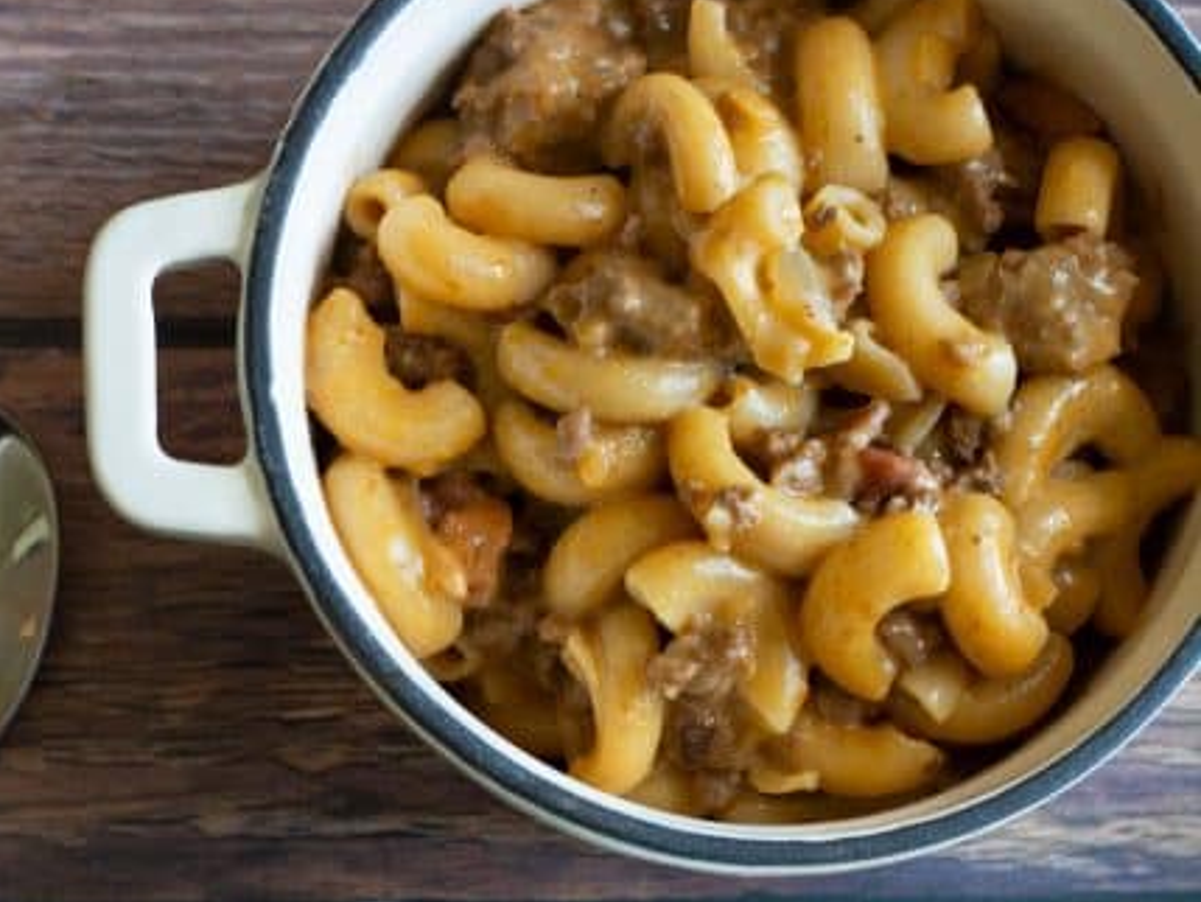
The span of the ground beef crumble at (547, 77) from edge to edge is 2 cm.
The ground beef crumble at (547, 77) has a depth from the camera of 49 cm.
